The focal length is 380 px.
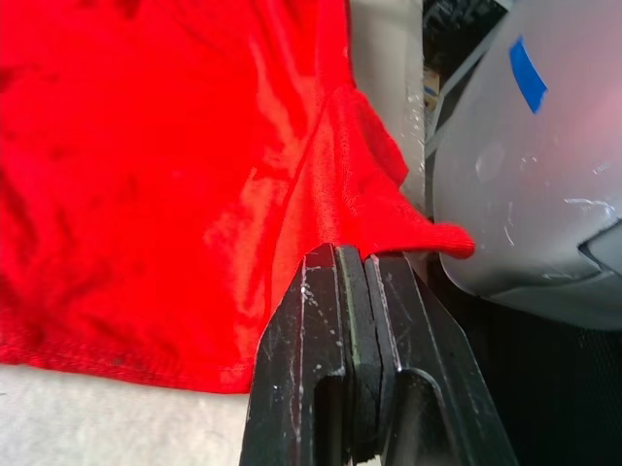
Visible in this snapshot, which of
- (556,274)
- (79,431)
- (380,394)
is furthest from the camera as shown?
(556,274)

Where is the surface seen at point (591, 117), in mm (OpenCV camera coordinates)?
(100, -41, 134)

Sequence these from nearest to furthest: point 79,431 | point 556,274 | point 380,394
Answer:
point 380,394 → point 79,431 → point 556,274

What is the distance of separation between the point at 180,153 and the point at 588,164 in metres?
0.17

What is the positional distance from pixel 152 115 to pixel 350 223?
0.461 ft

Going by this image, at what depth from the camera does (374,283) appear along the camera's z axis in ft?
0.24

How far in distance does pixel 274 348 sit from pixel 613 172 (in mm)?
132

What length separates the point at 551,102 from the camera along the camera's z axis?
0.506 feet

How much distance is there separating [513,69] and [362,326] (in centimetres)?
18.2

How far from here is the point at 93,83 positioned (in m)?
0.19

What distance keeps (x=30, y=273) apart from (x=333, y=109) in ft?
0.42

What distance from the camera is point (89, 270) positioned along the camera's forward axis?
0.14 m

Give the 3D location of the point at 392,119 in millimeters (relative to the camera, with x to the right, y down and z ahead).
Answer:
(75, -104, 352)

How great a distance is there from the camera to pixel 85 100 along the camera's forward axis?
18.3cm

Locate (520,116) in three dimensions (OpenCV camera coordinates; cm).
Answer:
(9.6, -5.3, 17.3)

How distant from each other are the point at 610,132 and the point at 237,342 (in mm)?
149

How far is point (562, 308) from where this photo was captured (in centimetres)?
17.9

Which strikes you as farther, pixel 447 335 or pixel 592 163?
pixel 592 163

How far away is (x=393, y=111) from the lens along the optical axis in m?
0.36

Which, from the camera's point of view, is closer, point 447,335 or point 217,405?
point 447,335

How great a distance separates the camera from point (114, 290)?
0.14 metres

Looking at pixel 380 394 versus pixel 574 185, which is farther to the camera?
pixel 574 185

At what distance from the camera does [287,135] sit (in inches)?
8.27
